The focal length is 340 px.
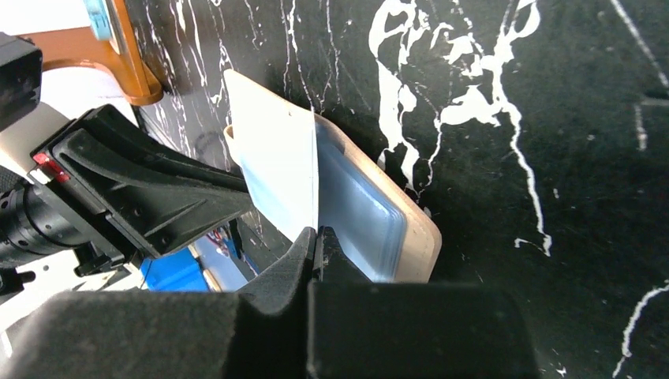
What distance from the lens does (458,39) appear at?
93 millimetres

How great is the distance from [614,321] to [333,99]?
0.121 m

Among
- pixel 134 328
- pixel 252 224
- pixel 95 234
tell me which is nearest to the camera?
pixel 134 328

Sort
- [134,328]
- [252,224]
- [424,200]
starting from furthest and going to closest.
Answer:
[252,224], [424,200], [134,328]

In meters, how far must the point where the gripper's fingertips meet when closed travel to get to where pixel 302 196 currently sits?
0.042

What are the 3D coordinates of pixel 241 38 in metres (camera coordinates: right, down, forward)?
(-0.053, -0.088, 0.194)

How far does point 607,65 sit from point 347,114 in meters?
0.091

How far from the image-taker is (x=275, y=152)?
191 millimetres

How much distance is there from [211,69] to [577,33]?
0.782 ft

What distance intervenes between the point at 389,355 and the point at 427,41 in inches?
3.76

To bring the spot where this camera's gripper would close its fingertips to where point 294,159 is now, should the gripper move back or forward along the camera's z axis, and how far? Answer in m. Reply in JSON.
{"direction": "forward", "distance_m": 0.029}

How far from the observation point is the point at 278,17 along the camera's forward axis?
0.157 m

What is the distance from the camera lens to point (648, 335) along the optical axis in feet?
0.278

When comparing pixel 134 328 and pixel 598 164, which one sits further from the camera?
pixel 598 164

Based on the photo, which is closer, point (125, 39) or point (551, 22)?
point (551, 22)

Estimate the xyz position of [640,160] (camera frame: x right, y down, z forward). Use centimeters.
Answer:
(6.5, -0.7, 7.2)

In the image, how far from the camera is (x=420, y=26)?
0.331 ft

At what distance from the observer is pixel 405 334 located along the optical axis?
3.1cm

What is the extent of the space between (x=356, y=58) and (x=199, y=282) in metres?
0.794

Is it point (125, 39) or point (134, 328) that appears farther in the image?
point (125, 39)

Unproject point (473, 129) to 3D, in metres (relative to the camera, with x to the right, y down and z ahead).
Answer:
(0.041, -0.019, 0.100)

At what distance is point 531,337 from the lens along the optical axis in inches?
4.48

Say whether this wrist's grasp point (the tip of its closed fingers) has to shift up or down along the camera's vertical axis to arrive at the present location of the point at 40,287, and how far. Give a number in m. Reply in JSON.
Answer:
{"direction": "down", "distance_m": 0.091}

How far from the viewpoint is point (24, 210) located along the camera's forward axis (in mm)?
227

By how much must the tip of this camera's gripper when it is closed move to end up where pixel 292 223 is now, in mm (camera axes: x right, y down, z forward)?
(-18, 1, 61)

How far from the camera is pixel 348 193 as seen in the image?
154 mm

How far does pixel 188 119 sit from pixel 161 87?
0.250 ft
